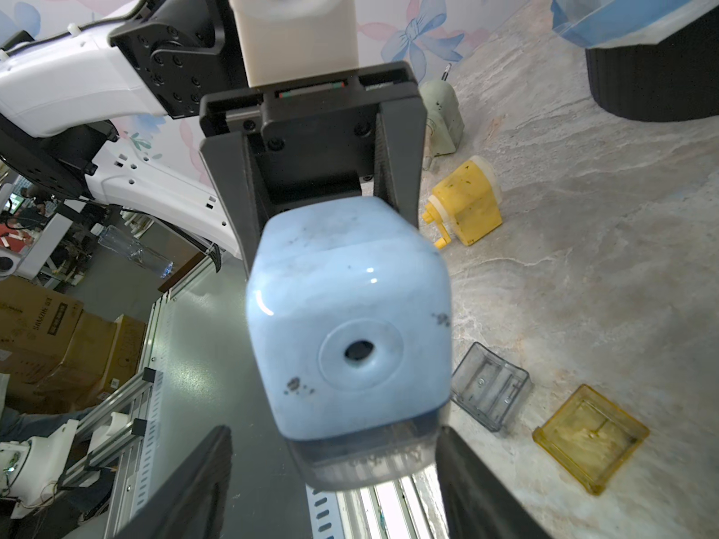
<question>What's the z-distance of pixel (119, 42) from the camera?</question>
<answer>The camera is 7.2 inches from pixel (119, 42).</answer>
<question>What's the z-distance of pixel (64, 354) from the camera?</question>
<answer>The camera is 68.7 inches from pixel (64, 354).</answer>
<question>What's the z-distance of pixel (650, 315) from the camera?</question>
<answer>The camera is 10.9 inches from pixel (650, 315).</answer>
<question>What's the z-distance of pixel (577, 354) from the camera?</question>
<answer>The camera is 11.4 inches from pixel (577, 354).</answer>
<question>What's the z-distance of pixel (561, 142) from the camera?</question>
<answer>The camera is 15.7 inches from pixel (561, 142).</answer>
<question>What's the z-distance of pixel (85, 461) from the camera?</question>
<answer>The camera is 24.0 inches from pixel (85, 461).</answer>
